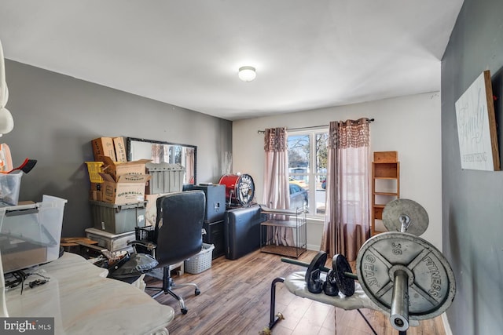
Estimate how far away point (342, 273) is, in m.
1.62
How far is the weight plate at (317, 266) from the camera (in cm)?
175.9
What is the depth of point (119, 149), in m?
2.75
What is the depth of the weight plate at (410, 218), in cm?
187.6
